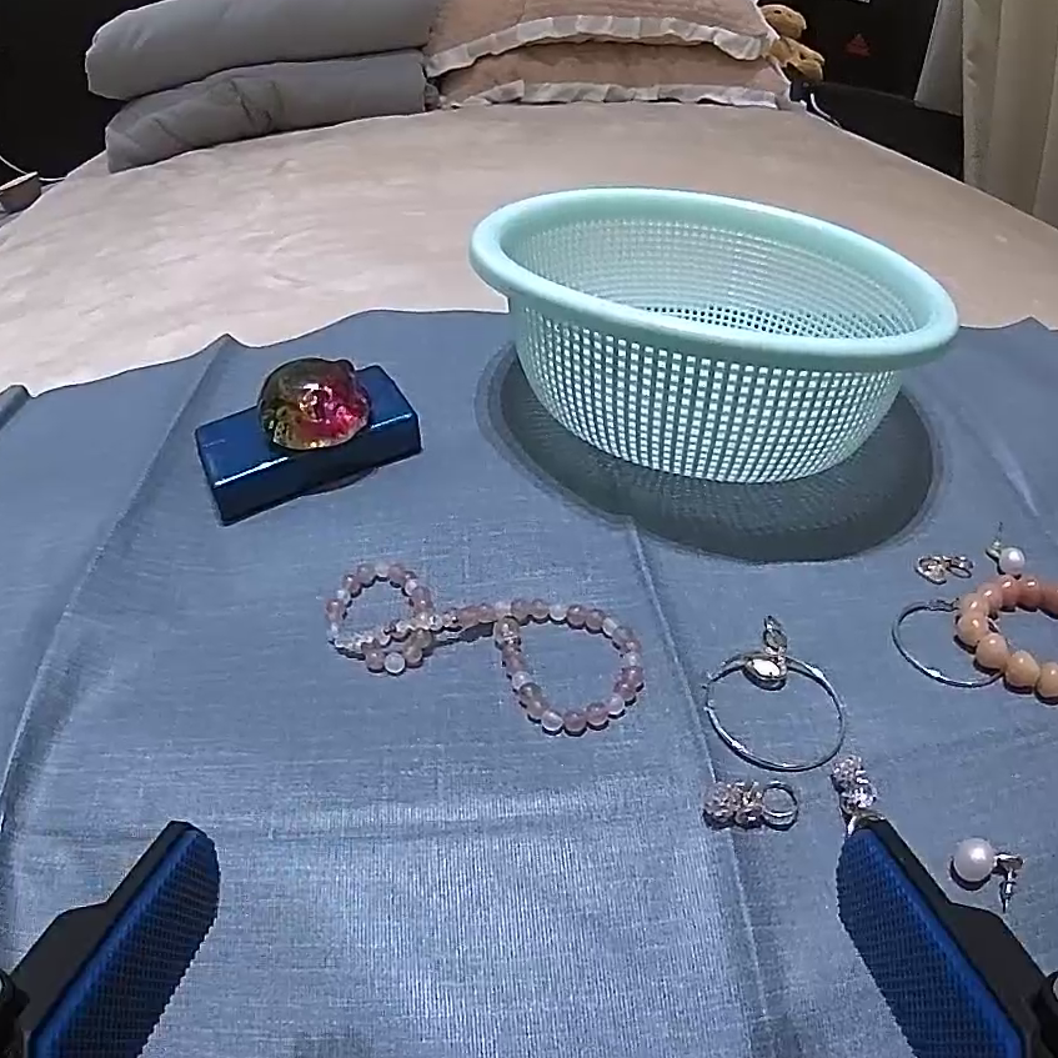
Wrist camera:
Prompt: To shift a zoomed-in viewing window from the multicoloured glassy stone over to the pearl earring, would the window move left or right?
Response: right

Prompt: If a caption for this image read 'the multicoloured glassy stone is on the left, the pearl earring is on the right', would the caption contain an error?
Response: no

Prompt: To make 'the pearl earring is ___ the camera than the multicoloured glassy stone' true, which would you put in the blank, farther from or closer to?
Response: closer to

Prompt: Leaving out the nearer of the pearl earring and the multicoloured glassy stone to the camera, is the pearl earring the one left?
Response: no

